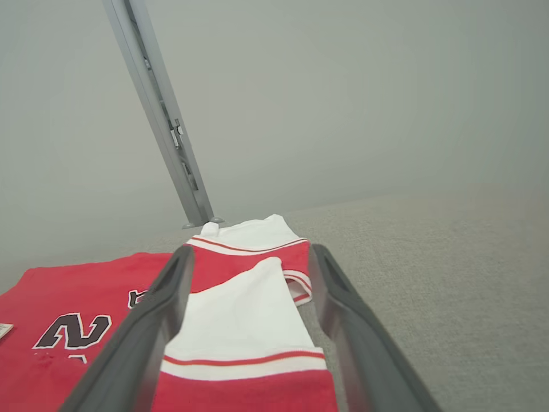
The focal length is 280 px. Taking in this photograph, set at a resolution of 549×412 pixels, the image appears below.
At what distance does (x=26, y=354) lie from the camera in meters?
0.23

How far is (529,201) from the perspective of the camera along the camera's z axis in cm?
35.5

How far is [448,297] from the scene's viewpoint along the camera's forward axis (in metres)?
0.24

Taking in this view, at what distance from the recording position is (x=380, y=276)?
10.63 inches

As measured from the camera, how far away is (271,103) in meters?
0.61

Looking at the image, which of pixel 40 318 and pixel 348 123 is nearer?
pixel 40 318

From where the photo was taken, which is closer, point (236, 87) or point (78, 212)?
point (236, 87)

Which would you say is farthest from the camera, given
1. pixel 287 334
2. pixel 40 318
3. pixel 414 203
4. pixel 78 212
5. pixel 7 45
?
pixel 78 212

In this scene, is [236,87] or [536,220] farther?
[236,87]

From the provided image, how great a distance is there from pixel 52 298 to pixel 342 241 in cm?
35.3

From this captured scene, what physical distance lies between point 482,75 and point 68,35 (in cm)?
83.7

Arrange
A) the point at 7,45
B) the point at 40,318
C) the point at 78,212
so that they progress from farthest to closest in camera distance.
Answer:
the point at 78,212, the point at 7,45, the point at 40,318

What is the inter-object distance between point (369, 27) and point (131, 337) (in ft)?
2.09

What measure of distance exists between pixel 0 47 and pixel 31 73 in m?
0.08

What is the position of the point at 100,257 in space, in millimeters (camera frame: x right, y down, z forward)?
(-264, 78, 402)

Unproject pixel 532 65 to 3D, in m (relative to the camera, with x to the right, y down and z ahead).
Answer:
(0.502, -0.274, 0.574)

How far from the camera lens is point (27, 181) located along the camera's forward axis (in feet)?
2.21

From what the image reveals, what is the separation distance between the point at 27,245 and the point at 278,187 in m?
0.78

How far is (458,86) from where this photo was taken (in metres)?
0.59

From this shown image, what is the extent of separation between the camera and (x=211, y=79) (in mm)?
582

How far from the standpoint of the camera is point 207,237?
1.171 ft

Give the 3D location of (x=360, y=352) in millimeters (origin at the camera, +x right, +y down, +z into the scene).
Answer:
(20, 34, 67)

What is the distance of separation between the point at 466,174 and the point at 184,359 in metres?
0.72
